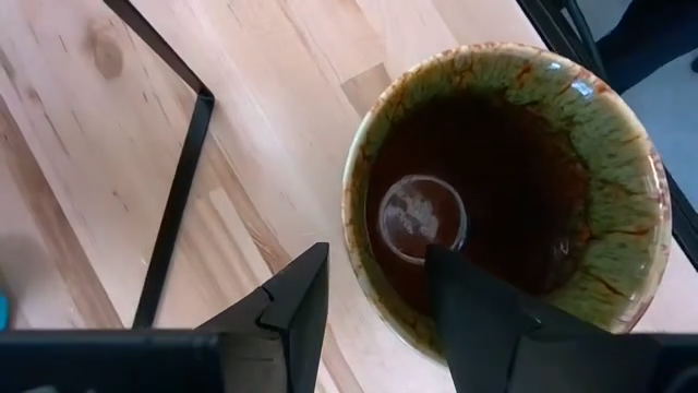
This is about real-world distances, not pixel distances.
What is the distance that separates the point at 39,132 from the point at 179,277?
12.4 cm

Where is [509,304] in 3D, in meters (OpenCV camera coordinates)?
(0.030, 0.020, 0.067)

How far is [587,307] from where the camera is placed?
11.2 centimetres

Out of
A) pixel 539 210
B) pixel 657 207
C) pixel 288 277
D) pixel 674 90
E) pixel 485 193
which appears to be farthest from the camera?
pixel 674 90

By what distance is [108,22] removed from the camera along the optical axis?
223 millimetres

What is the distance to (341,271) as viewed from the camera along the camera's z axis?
21.3 centimetres

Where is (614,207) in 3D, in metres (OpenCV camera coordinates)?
(0.087, 0.003, 0.115)

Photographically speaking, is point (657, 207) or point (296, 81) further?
point (296, 81)

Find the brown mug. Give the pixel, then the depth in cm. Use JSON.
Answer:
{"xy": [513, 175], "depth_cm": 15.4}

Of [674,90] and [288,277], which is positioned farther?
[674,90]

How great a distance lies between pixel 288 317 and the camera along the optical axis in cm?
6.4

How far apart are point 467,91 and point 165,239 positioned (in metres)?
0.18

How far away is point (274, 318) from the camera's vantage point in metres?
0.06

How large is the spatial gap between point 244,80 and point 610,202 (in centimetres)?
20.2

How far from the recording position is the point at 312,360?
84 millimetres

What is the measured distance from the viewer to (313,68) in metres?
0.23

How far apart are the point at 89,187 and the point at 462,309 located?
0.747 ft

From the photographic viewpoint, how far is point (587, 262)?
121 mm
